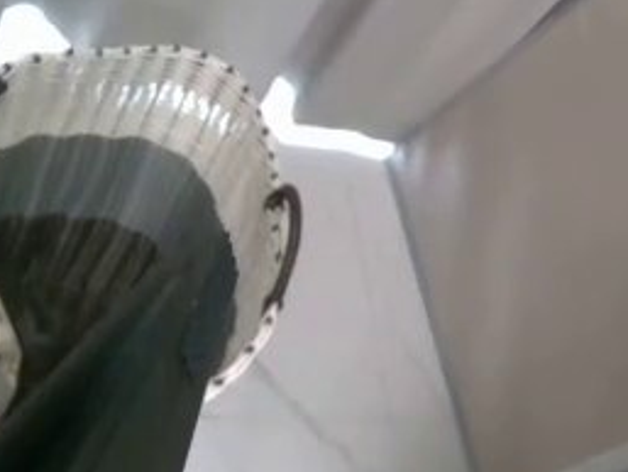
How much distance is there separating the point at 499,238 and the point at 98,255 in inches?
26.30

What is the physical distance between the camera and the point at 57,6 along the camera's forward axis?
1.15 metres

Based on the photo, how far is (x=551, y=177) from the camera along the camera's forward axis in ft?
4.32

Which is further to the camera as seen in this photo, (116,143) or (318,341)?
(318,341)

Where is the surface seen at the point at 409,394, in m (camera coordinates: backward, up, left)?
(-1.392, -0.284, -0.172)

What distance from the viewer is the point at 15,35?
47.56 inches

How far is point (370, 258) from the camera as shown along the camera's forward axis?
1480mm

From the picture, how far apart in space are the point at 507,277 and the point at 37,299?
2.447 feet

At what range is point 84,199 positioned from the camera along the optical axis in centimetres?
106.7

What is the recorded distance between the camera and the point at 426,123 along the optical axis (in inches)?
60.88

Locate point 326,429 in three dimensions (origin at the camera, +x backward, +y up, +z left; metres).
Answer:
(-1.277, -0.312, -0.023)

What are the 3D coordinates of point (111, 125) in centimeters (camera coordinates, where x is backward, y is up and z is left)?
(-97.0, 12.5, 22.6)

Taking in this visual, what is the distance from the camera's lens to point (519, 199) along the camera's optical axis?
4.492 ft

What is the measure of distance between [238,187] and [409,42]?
51.3 cm

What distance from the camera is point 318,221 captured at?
1455 mm

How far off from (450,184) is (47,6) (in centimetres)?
73.3

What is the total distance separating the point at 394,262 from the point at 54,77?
31.04 inches

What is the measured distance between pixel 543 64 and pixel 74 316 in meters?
0.85

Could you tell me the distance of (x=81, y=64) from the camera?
88.0cm

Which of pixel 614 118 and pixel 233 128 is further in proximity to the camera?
pixel 614 118

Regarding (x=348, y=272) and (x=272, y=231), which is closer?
(x=272, y=231)
